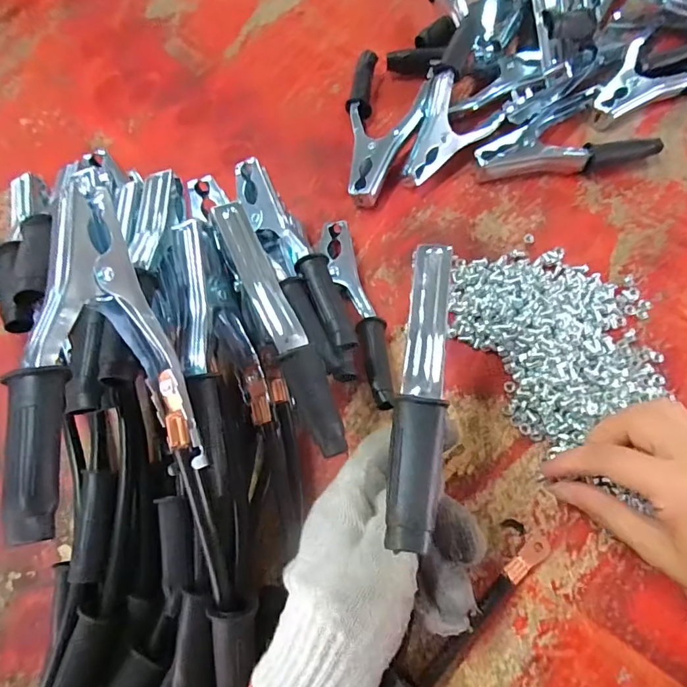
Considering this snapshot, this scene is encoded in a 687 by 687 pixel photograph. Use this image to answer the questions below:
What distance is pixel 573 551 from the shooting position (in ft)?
0.98

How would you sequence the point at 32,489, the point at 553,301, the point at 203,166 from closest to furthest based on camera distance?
1. the point at 32,489
2. the point at 553,301
3. the point at 203,166

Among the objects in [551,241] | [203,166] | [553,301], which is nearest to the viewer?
[553,301]

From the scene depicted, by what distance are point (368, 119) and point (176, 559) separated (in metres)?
0.38

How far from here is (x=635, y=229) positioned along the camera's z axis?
1.241 feet

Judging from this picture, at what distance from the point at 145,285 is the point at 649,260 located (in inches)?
14.15

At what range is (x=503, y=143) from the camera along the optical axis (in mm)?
391

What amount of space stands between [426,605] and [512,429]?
0.14 meters

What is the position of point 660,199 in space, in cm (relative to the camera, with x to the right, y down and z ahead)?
(25.6, -11.6, 38.8)

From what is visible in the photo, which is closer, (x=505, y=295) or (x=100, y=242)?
(x=100, y=242)

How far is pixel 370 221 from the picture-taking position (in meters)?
0.39

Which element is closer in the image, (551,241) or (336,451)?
(336,451)

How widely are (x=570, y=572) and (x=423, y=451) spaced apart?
0.577 feet

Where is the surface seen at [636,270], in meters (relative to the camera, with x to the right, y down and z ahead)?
(0.223, -0.056, 0.365)

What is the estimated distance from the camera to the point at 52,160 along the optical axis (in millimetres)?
429

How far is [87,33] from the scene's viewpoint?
19.19 inches

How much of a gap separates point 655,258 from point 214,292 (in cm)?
32.8

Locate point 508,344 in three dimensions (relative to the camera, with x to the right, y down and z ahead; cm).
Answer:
(11.5, 0.1, 33.5)

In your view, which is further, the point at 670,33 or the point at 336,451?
the point at 670,33

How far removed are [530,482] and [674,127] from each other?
1.105 ft

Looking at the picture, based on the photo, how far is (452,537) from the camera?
240mm

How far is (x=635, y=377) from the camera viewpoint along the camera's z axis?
32.7 cm

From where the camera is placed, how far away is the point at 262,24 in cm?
48.1
